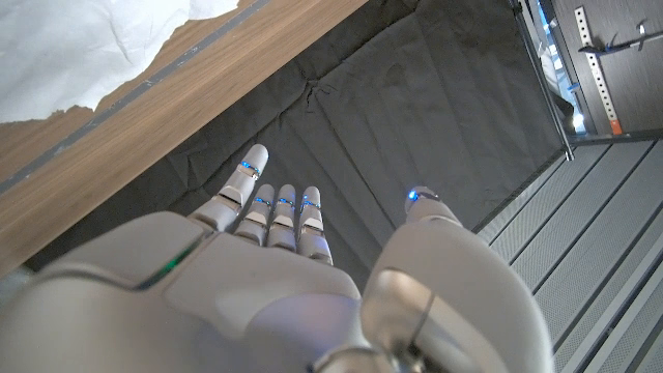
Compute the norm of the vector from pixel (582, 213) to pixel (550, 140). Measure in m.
roughly 0.919 m

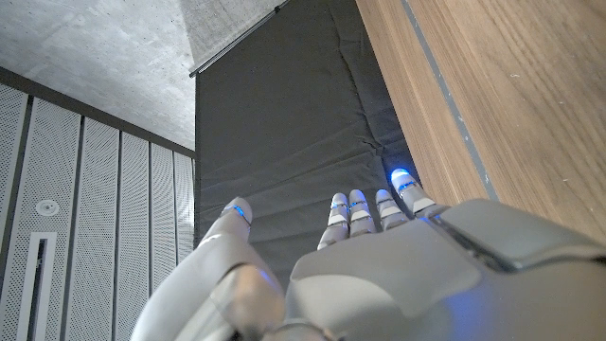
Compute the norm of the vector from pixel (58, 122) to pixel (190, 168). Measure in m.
roughly 0.835 m

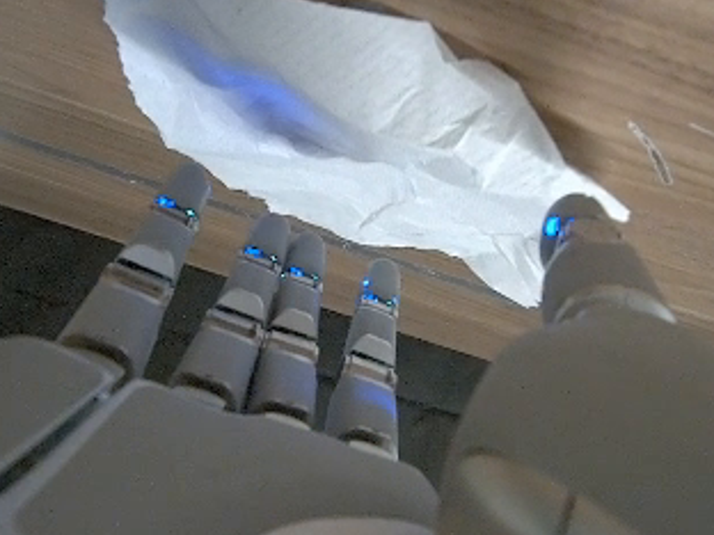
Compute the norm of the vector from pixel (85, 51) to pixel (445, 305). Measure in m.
roughly 0.305 m

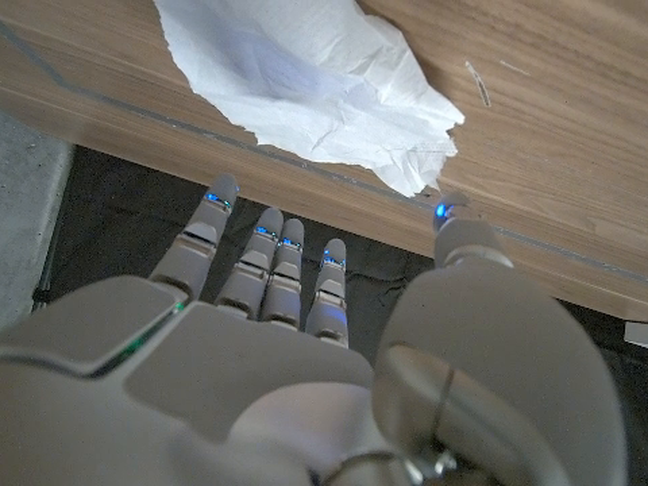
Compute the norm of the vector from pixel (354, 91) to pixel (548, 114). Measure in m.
roughly 0.119 m

